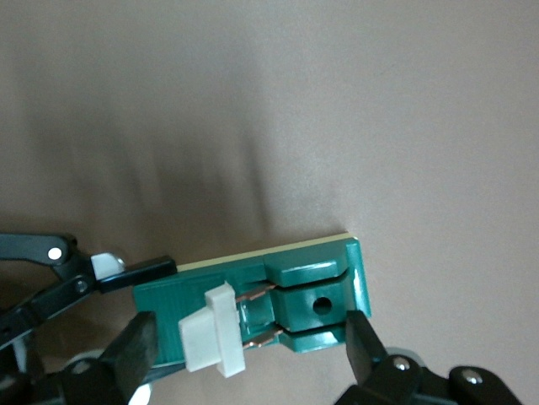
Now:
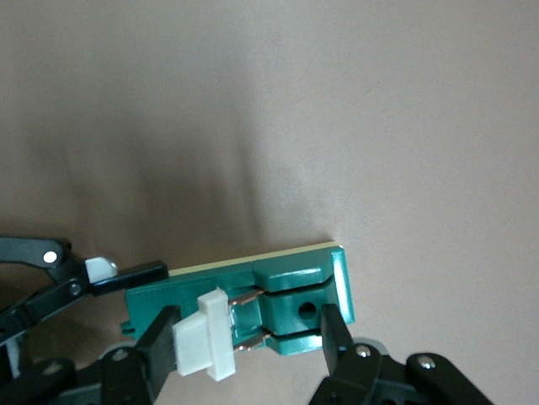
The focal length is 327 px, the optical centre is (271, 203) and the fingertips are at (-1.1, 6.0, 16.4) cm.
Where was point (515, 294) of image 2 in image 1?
out of view
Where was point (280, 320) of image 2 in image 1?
[294, 315]
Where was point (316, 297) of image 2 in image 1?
[331, 292]
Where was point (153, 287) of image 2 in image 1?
[162, 283]
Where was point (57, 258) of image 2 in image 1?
[62, 255]
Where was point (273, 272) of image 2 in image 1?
[285, 266]
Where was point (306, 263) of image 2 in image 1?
[320, 256]
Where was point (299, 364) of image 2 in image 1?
[314, 360]
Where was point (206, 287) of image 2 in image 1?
[216, 282]
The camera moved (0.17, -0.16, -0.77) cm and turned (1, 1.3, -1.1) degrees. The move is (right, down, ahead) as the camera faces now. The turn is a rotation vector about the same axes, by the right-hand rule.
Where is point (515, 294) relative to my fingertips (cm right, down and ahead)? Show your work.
Match in image 1: out of view, so can't triangulate
Estimated depth ≈ 21.7 cm
Right of the camera ≈ 16.4 cm
Down from the camera ≈ 6.1 cm
From the fingertips = (right, down, depth) - fingertips = (16.4, 6.1, 21.7) - (-1.1, 6.0, 16.4) = (17.5, 0.1, 5.3) cm
Between the fingers? no
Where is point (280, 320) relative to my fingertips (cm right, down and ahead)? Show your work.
Match in image 1: (294, 315)
Lens distortion: small
Corrected for the turn = (294, 315) rotated by (-1, -1.3, 1.1) degrees = (284, 322)
Shift in x = 284 - 280 = 4 px, too small to triangulate
Estimated depth ≈ 15.7 cm
Right of the camera = (x - centre x) × depth / focal length = (280 - 271) × 15.7 / 327 = 0.4 cm
Down from the camera = (y - centre y) × depth / focal length = (320 - 203) × 15.7 / 327 = 5.6 cm
From the fingertips = (right, down, depth) - fingertips = (0.4, 5.6, 15.7) - (-1.1, 6.0, 16.4) = (1.5, -0.4, -0.7) cm
Between the fingers? yes
